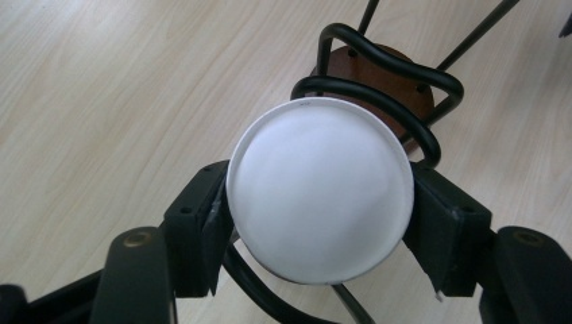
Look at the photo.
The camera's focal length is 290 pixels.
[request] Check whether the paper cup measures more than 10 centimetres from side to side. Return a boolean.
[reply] false
